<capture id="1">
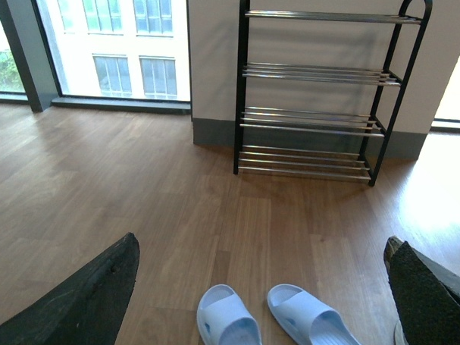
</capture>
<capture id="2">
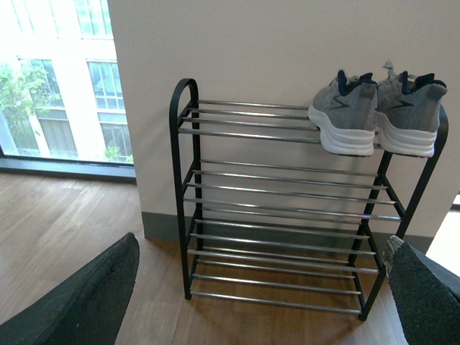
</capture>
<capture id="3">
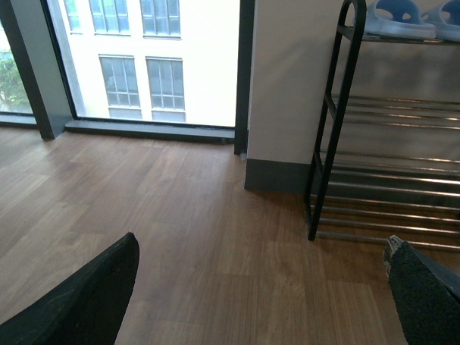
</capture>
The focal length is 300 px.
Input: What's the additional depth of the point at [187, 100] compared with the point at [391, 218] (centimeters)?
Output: 57.5
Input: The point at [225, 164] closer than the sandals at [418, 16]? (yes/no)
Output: No.
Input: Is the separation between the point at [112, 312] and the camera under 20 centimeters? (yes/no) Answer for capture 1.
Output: Yes.
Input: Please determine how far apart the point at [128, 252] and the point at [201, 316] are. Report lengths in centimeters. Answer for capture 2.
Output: 74.1
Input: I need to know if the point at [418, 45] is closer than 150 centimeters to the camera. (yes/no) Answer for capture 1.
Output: Yes.
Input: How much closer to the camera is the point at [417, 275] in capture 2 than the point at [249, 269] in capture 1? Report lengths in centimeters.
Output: 64.3
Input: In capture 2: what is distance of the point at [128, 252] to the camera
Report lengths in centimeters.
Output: 9.0
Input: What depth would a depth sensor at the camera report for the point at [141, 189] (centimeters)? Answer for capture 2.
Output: 87.1
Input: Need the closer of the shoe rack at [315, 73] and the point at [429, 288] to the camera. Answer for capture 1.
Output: point at [429, 288]
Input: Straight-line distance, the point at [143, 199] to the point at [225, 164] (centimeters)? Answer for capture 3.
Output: 34.6
